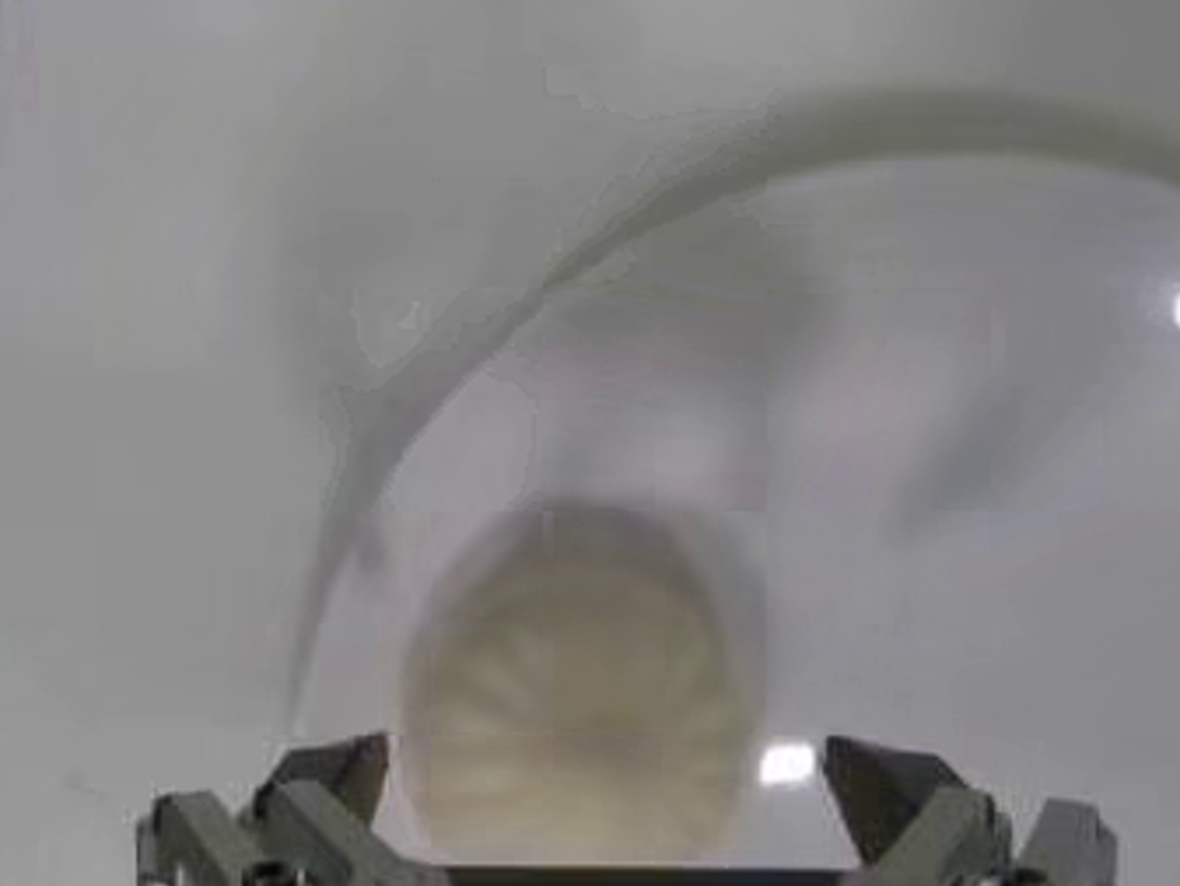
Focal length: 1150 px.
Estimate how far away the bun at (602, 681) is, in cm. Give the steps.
Physical span ~ 9.1 cm
Edges: (400, 681), (758, 681)
Apparent span = 758 - 400 = 358 px
Depth = focal length * physical span / apparent span = 1150 * 9.1 / 358 = 29.2 cm
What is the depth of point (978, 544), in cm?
28.9
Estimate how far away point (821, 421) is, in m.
0.29
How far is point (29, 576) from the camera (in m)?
0.30
